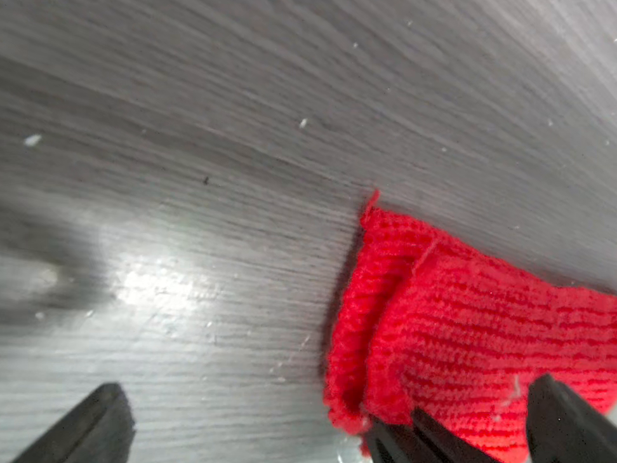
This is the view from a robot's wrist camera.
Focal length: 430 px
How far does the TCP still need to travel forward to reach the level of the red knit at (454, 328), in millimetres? Along where the gripper points, the separation between its tips and the red knit at (454, 328) is 65 millimetres.
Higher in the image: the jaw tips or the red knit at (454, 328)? In the image, the red knit at (454, 328) appears higher than the jaw tips.
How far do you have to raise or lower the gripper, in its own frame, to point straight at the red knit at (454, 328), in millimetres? In the gripper's own frame, the vertical correction needed to align with the red knit at (454, 328) is 44 millimetres down.
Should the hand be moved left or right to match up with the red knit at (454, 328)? Aligning the TCP with the red knit at (454, 328) requires a shift to the right.
